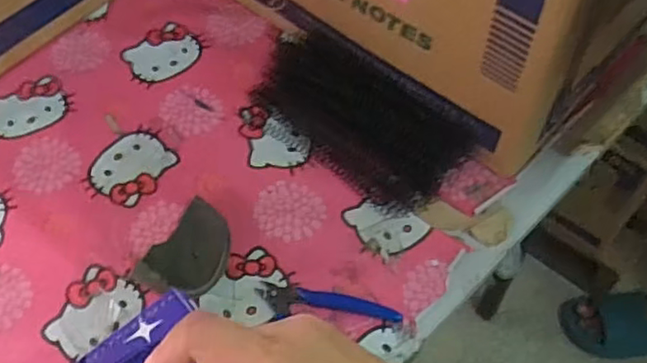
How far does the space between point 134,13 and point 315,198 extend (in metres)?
0.320

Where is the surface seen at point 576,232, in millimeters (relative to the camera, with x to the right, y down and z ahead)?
(467, 94, 1185)

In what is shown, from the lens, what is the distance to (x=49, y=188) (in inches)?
24.39

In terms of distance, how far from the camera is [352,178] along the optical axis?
2.020 ft

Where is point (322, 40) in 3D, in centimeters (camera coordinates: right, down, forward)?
(-0.1, -14.4, 65.2)

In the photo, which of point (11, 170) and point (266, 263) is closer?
point (266, 263)

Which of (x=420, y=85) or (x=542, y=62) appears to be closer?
(x=542, y=62)

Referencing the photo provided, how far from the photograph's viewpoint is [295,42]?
0.664m

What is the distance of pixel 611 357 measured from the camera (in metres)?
1.197

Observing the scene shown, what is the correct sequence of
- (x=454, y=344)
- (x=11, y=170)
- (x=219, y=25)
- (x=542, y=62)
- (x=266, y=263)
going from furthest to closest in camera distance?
(x=454, y=344)
(x=219, y=25)
(x=11, y=170)
(x=266, y=263)
(x=542, y=62)

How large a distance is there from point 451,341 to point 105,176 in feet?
2.679

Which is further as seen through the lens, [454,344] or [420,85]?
[454,344]

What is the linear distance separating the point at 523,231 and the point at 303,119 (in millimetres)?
240

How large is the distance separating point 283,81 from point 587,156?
0.308m

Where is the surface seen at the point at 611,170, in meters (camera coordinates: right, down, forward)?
(0.462, -0.018, 1.028)

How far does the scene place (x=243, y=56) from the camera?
2.300ft

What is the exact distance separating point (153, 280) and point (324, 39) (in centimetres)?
29.1

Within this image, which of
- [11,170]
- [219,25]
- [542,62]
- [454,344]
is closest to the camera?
[542,62]

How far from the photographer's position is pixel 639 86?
2.164ft

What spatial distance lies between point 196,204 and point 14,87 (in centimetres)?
26.6

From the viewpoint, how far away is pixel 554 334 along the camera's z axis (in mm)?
1235

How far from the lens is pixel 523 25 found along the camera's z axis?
1.527ft

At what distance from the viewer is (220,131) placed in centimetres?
64.8
